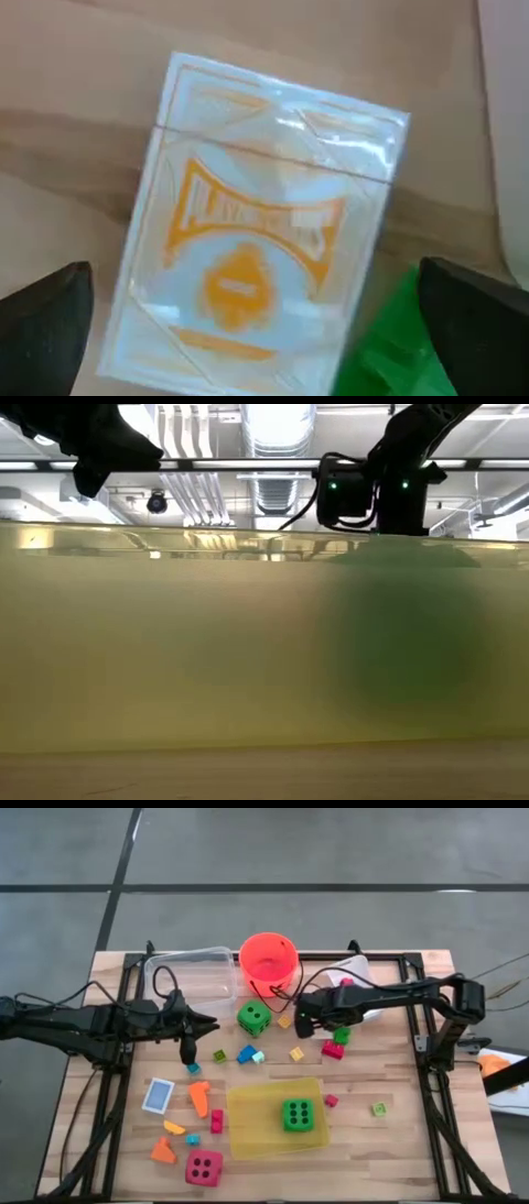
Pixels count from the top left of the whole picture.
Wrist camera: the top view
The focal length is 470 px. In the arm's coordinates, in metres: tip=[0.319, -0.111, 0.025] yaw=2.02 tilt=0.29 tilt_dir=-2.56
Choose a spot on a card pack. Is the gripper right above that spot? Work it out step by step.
Card pack: pixel (254, 245)
Where the gripper would land: (264, 269)
Gap right in the picture ≈ -0.003 m
Gap up in the picture ≈ 0.007 m
Picture right, in the arm's axes = (cos(yaw), sin(yaw)) = (cos(2.02), sin(2.02)) = (-0.434, 0.901)
Picture up, in the arm's axes = (-sin(yaw), cos(yaw)) = (-0.901, -0.434)
Move = gap right × picture right + gap up × picture up = -0.003 × (-0.434, 0.901) + 0.007 × (-0.901, -0.434) = (-0.005, -0.006) m
Target = tip + move = (0.319, -0.111) + (-0.005, -0.006) = (0.314, -0.117) m
Distance to move = √((-0.005)² + (-0.006)²) = 0.008 m
Lined up (within 0.02 m)? 0.008 < 0.02, so yes
